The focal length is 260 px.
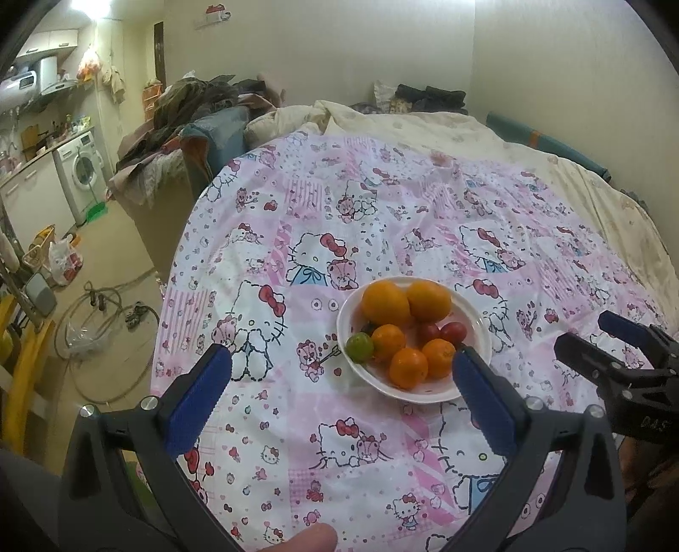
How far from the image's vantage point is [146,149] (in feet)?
1.994

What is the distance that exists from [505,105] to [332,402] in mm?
1779

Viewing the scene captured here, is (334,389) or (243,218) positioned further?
(243,218)

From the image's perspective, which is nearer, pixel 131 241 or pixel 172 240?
pixel 172 240

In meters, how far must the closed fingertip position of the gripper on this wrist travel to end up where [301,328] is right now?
0.191

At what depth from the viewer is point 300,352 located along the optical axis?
0.952 feet

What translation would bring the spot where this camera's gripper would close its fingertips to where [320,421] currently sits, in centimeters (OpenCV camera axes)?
(-2.0, 11.2, 9.7)

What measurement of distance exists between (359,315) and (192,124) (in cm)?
45.6

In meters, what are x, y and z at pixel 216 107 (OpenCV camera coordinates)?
(-0.399, -0.529, 0.646)

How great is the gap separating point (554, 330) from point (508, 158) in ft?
2.997

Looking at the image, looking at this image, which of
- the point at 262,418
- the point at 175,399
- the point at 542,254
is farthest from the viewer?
the point at 542,254

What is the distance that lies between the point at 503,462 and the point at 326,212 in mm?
514

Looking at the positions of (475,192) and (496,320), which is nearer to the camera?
(496,320)

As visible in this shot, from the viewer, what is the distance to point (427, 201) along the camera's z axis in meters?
0.559

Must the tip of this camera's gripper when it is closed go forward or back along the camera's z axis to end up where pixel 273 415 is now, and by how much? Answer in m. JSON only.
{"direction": "forward", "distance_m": 0.089}

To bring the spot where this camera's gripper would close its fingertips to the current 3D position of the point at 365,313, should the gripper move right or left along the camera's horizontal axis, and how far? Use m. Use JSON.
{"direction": "right", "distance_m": 0.030}

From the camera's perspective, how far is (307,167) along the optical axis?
2.101ft

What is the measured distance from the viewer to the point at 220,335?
0.928 feet

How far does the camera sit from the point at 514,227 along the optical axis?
0.487m

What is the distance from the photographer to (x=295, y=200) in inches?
20.62

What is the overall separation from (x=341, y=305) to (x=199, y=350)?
0.639ft

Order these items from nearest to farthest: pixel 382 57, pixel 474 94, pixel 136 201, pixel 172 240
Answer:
pixel 136 201 → pixel 172 240 → pixel 382 57 → pixel 474 94

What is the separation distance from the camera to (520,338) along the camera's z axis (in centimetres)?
31.4

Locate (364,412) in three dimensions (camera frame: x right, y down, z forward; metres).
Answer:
(0.024, 0.145, 0.244)

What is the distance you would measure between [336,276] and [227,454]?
0.282 metres

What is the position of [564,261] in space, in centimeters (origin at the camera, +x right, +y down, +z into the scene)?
(48.3, -2.3, 41.1)

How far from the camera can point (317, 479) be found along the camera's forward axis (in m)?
0.180
